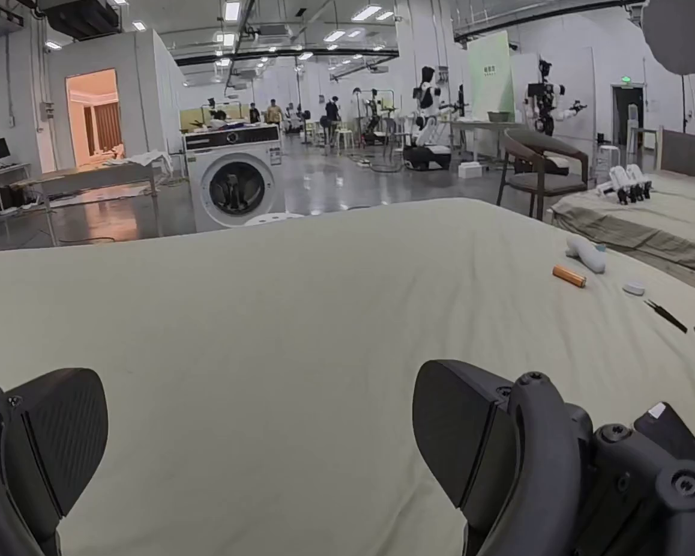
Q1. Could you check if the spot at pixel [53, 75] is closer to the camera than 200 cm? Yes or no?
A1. no

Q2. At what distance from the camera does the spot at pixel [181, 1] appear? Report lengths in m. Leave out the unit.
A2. 5.969

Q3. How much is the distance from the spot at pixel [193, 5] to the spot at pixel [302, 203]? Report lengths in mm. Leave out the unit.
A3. 7441

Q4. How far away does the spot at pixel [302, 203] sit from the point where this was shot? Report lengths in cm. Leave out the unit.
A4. 353.5

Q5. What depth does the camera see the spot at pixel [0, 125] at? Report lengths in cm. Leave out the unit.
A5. 342.9

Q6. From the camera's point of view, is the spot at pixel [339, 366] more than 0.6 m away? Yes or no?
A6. no

